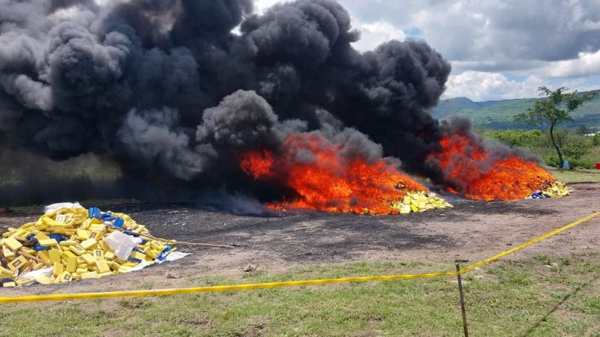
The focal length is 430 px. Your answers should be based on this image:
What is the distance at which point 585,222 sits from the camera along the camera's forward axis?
51.7ft

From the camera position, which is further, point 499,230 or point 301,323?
point 499,230

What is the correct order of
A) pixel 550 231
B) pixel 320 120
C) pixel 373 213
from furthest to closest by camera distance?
pixel 320 120 > pixel 373 213 > pixel 550 231

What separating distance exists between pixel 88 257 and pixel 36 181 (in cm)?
1885

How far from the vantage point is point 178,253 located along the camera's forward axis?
516 inches

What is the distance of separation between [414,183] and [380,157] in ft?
7.79

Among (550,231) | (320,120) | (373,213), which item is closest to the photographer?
(550,231)

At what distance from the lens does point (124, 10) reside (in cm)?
2842

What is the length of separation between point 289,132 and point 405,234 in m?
11.0

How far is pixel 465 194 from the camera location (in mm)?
27172

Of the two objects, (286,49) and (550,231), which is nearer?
(550,231)

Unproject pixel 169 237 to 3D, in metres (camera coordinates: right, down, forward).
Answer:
(-4.78, 2.52, 15.91)

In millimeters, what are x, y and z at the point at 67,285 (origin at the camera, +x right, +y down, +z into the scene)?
(-5385, 2723, 10039)

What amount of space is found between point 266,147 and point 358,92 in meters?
9.20

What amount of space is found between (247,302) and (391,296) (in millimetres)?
2738

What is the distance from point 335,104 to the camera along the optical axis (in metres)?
32.0

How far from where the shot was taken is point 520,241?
43.6 ft

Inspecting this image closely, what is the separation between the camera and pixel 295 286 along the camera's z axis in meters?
9.14

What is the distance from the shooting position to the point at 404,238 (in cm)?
1445

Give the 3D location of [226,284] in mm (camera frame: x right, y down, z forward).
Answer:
(-1565, 2495, 9258)

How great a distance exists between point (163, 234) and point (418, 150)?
63.8 feet

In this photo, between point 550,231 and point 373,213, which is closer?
point 550,231

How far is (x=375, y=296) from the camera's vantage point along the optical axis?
8281 mm
